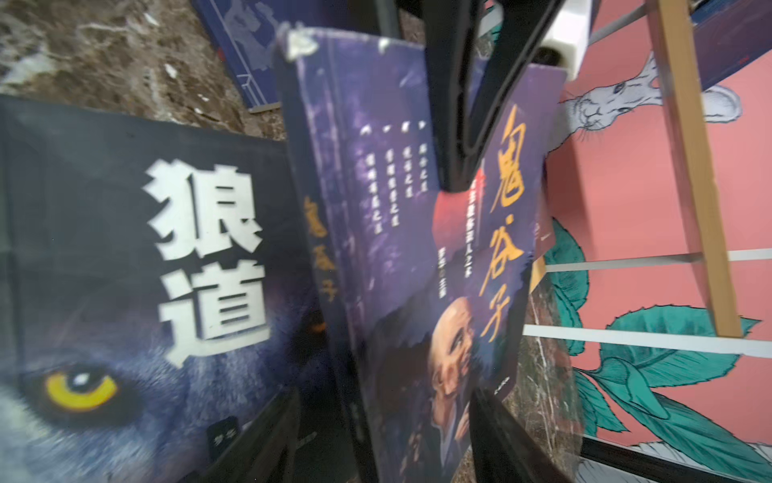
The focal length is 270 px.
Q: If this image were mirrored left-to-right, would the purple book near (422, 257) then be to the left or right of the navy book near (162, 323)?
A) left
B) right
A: A)
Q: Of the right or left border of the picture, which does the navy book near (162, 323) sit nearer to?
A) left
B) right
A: A)
